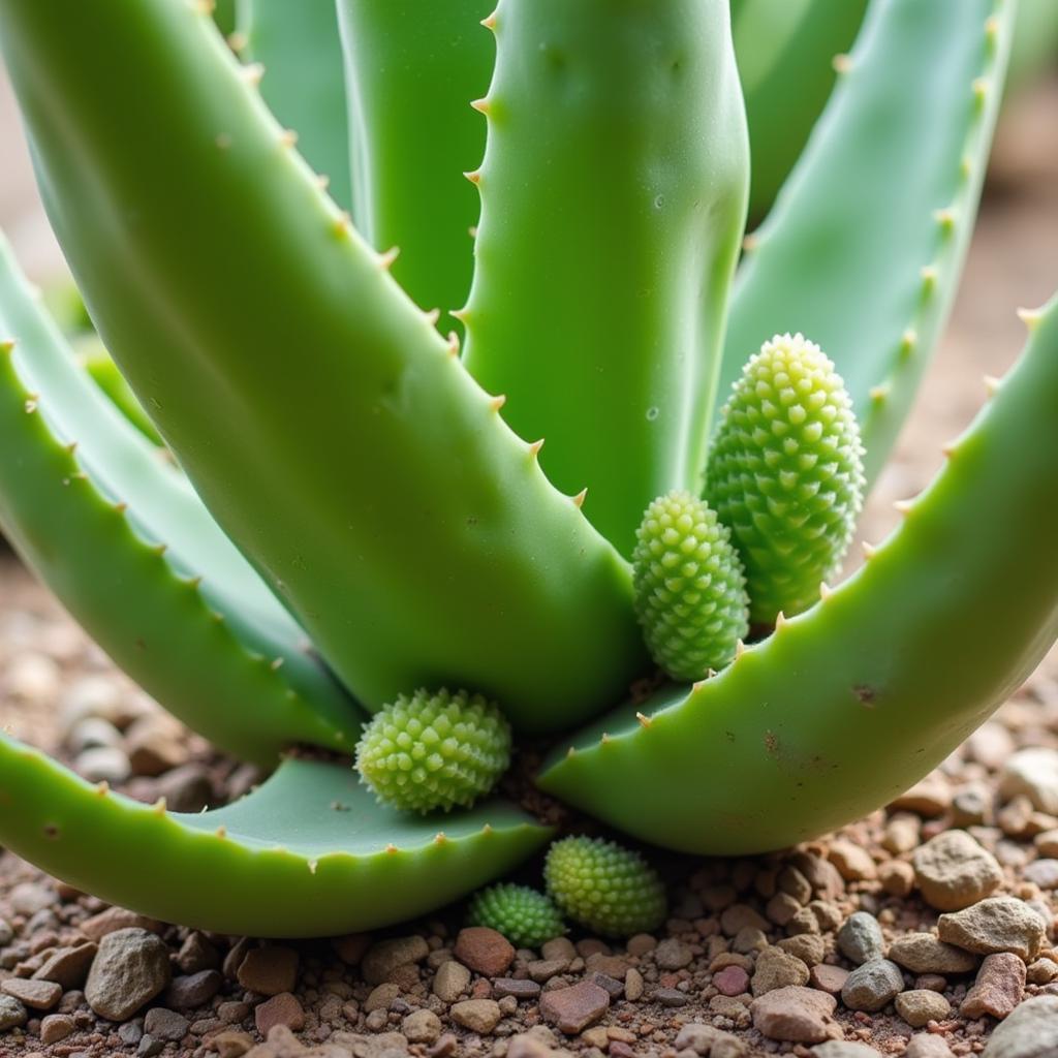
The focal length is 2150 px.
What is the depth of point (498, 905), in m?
0.447
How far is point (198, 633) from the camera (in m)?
0.464
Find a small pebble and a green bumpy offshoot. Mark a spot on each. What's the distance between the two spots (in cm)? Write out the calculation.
Small pebble: at (995, 928), depth ≈ 43.4 cm
Green bumpy offshoot: at (788, 474), depth ≈ 43.1 cm
Gap across the image ≈ 10.1 cm
Depth gap = 43.4 - 43.1 = 0.3 cm
Straight-line distance = √(gap across the image² + depth gap²) = √(10.1² + 0.3²) = 10.1 cm
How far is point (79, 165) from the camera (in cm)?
37.5
